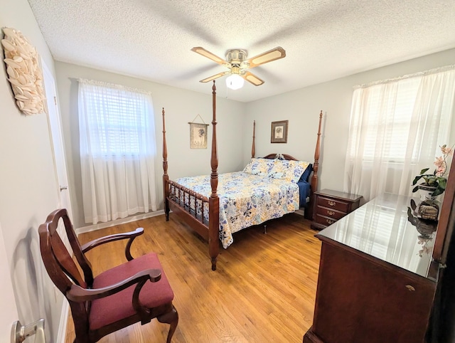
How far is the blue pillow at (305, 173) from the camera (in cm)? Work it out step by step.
Opposite edges: (312, 164), (303, 181)
Real size ≈ 36.4 cm
Size in the image = √((312 - 303)² + (181 - 164)²) = 19 px
Focal length ≈ 180 px
Distance from the camera = focal length × real size / size in the image = 180 × 36.4 / 19 = 344.8 cm
